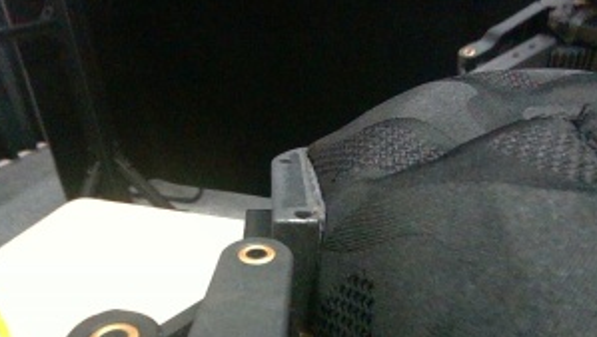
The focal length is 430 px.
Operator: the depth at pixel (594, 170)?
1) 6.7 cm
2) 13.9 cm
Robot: 1)
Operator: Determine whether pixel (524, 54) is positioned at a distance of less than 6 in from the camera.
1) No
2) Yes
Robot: 1)
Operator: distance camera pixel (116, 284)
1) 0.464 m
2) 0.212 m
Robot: 1)
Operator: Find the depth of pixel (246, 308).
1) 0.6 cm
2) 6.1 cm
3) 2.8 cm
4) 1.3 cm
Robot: 2)
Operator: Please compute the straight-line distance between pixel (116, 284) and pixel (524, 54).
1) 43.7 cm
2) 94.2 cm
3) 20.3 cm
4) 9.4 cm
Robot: 1)
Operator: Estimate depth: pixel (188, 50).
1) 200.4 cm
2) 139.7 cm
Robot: 2)
